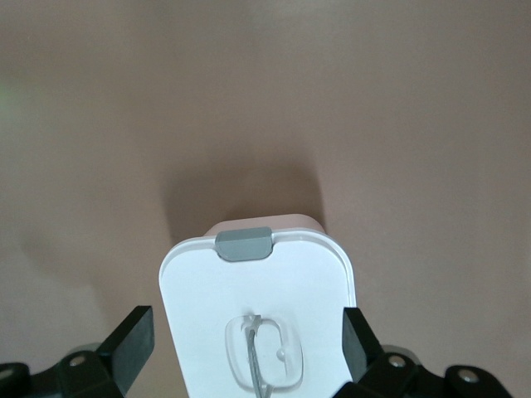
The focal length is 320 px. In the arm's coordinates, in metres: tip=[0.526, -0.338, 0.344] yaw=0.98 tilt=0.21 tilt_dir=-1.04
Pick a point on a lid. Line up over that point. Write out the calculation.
Lid: at (255, 298)
Spot straight below the gripper: (281, 181)
Gap right in the picture ~ -0.024 m
Gap up in the picture ~ -0.111 m
Picture right, in the arm's axes = (cos(yaw), sin(yaw)) = (cos(0.98), sin(0.98)) = (0.557, 0.830)
Picture up, in the arm's axes = (-sin(yaw), cos(yaw)) = (-0.830, 0.557)
Move = gap right * picture right + gap up * picture up = -0.024 * (0.557, 0.830) + (-0.111) * (-0.830, 0.557) = (0.079, -0.082) m
Target = tip + move = (0.526, -0.338) + (0.079, -0.082) = (0.605, -0.420) m
Length of the move = sqrt(0.079**2 + (-0.082)**2) = 0.114 m
Lined up to begin with (within 0.02 m)? 0.114 >= 0.02, so no
